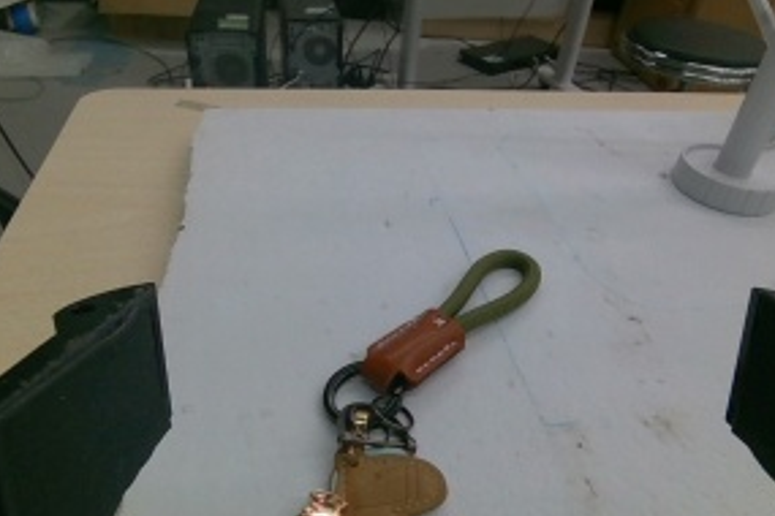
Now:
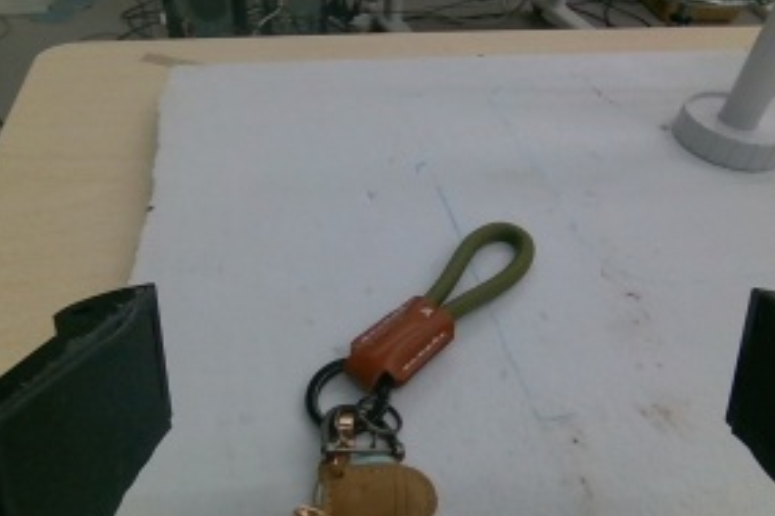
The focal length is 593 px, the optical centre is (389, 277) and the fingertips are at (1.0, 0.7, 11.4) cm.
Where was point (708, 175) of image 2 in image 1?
[704, 217]
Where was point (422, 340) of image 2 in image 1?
[435, 347]
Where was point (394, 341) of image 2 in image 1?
[408, 346]
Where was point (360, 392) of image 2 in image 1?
[374, 393]
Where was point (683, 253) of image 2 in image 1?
[682, 284]
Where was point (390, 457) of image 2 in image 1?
[402, 450]
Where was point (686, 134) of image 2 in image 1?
[683, 180]
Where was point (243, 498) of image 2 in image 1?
[261, 483]
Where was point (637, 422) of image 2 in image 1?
[639, 431]
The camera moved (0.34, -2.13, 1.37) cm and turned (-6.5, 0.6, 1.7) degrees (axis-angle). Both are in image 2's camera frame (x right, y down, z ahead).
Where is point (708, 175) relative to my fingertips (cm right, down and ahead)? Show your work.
Same point in image 1: (704, 217)
Lens distortion: small
Without the rotation = (704, 217) rotated by (6.5, -0.6, -1.7) degrees = (699, 139)
Shift in y = 139 - 175 = -36 px
Pixels from centre = 139 - 277 = -138 px
Depth = (focal length × move down - pixels from centre × move ahead) / shift = (593 × (-2.13) - (-138) × 1.37) / (-36) = (-1263.09 - (-189.06)) / (-36) = -1074.03 / (-36) = 29.8 cm
Right of the camera ≈ 16.2 cm
Down from the camera ≈ -5.2 cm
From the fingertips = (right, down, depth) - fingertips = (16.2, -5.2, 29.8) - (1.0, 0.7, 11.4) = (15.2, -5.9, 18.4) cm
Between the fingers? no
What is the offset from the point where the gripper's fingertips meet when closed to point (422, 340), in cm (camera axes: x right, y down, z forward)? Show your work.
Same point in image 1: (435, 347)
Lens distortion: small
Without the rotation = (435, 347) rotated by (6.5, -0.6, -1.7) degrees = (430, 278)
Shift in y = 278 - 340 = -62 px
Pixels from centre = 278 - 277 = 1 px
Depth = (focal length × move down - pixels from centre × move ahead) / shift = (593 × (-2.13) - 1 × 1.37) / (-62) = (-1263.09 - 1.37) / (-62) = -1264.46 / (-62) = 20.4 cm
Right of the camera = (x - centre x) × depth / focal length = (422 - 389) × 20.4 / 593 = 1.1 cm
Down from the camera = (y - centre y) × depth / focal length = (340 - 277) × 20.4 / 593 = 2.2 cm
From the fingertips = (right, down, depth) - fingertips = (1.1, 2.2, 20.4) - (1.0, 0.7, 11.4) = (0.1, 1.5, 9.0) cm
Between the fingers? no
